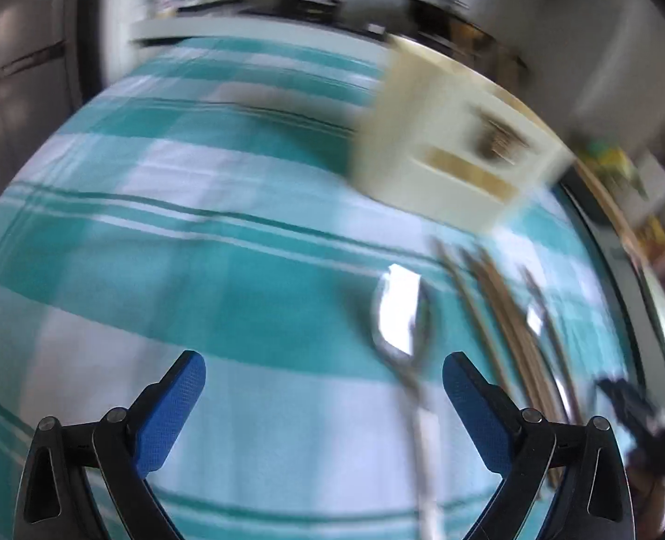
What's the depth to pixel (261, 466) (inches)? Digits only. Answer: 4
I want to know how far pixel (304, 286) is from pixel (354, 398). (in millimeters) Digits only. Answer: 72
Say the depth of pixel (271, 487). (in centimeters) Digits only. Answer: 11
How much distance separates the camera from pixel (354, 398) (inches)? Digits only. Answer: 6
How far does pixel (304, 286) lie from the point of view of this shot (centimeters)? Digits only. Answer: 17
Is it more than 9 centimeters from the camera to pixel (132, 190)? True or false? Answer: True
